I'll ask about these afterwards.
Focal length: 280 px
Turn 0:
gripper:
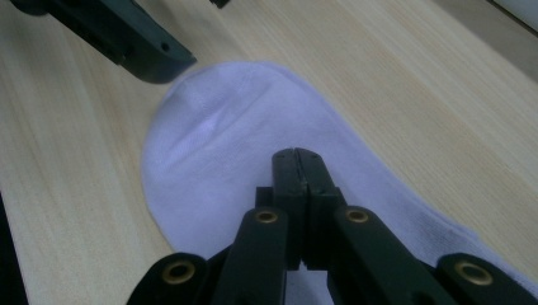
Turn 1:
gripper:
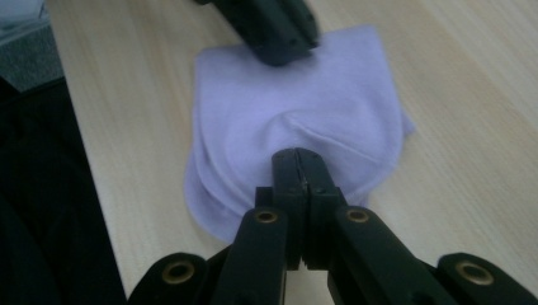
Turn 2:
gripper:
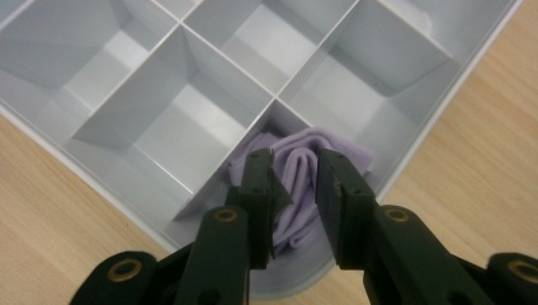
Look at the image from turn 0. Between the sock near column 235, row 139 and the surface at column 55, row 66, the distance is 9.8 cm.
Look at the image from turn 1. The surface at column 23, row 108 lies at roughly 27.0 cm from the camera.
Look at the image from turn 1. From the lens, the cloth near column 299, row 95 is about 11.5 cm away.
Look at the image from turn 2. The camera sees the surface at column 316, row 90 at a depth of 19.7 cm.
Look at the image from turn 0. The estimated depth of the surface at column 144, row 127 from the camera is 12.4 cm.
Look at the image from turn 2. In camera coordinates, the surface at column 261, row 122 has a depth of 15.4 cm.
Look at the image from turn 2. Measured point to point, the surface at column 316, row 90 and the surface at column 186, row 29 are 9.7 cm apart.
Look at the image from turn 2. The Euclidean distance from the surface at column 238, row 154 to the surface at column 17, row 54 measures 13.2 cm.
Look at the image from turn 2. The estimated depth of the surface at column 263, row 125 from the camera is 16.0 cm.
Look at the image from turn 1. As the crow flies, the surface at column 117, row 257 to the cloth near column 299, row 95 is 10.4 cm.
